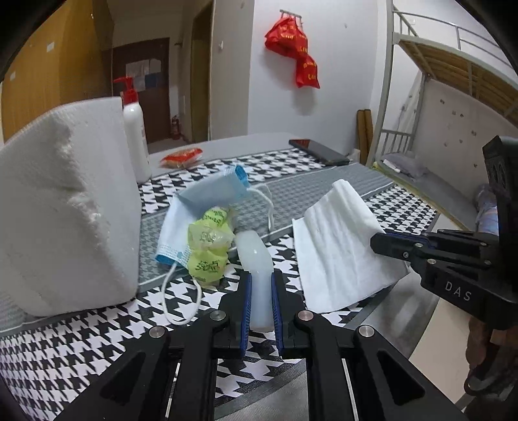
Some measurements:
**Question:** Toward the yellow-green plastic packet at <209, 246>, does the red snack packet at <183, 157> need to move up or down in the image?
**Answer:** down

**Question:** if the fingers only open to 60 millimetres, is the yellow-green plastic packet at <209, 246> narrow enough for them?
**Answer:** yes

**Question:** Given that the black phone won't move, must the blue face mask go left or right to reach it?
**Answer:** right

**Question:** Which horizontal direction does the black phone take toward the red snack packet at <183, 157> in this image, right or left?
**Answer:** left

